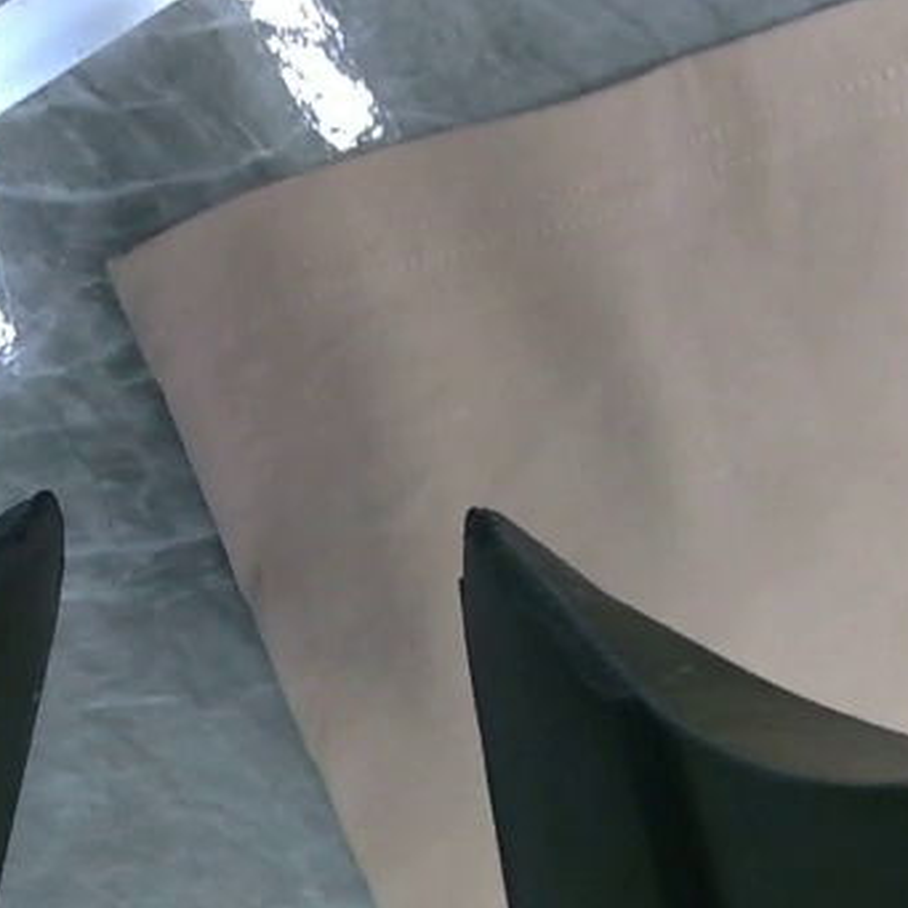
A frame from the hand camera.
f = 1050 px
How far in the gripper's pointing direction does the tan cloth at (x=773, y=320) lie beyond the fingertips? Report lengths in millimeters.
66
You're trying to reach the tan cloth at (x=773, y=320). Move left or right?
right
